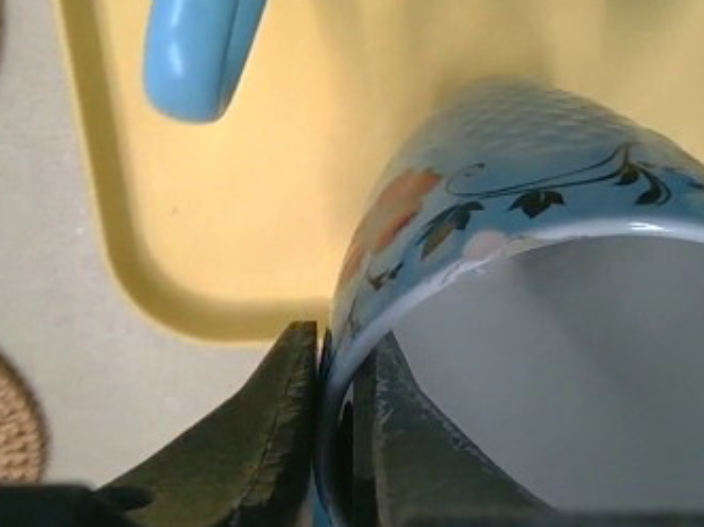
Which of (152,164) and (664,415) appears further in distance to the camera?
(152,164)

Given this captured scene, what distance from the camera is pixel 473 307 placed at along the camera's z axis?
0.661ft

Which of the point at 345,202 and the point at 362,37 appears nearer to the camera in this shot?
the point at 362,37

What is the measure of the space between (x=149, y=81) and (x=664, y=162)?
84mm

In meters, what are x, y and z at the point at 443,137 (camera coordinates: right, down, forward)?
(0.018, -0.025, 0.162)

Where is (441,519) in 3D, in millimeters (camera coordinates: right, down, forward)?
(4, 10, 34)

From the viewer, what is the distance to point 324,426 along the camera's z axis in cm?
11.5

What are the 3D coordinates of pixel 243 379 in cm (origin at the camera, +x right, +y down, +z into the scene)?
(-3.6, 3.8, 27.9)

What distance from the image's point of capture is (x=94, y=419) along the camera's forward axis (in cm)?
29.1

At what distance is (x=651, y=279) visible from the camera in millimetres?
176

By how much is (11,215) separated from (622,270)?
181 millimetres

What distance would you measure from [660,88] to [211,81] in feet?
0.463

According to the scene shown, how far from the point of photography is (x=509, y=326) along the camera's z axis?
19.9 cm

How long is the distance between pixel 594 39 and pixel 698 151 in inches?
1.80

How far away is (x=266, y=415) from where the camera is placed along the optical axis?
0.326 feet

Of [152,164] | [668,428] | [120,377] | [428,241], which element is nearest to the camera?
[428,241]

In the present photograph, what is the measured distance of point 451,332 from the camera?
0.632ft

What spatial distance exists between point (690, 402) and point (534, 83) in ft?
0.306

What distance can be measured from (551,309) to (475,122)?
2.28 inches

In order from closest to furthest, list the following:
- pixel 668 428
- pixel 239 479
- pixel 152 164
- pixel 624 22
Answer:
pixel 239 479, pixel 668 428, pixel 624 22, pixel 152 164

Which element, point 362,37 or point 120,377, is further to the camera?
point 120,377

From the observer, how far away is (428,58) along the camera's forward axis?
225 millimetres

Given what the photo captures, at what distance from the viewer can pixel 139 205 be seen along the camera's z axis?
250 millimetres
